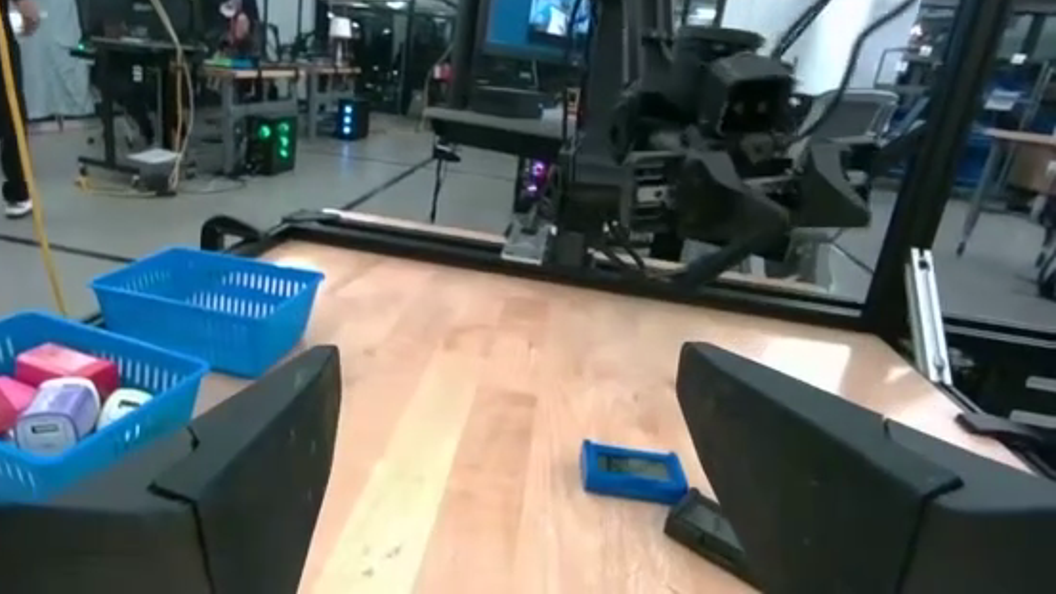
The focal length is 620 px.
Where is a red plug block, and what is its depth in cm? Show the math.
Location: (48, 361)
Endpoints: (17, 360), (119, 378)
Span in the image = √((119 − 17)² + (378 − 360)²) = 104 px
Actual span ≈ 5.9 cm
Depth = focal length × actual span ÷ span in the image = 620 × 5.9 ÷ 104 = 35.2 cm
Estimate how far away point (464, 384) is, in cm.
49.5
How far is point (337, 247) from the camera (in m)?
0.80
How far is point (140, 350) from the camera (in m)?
0.38
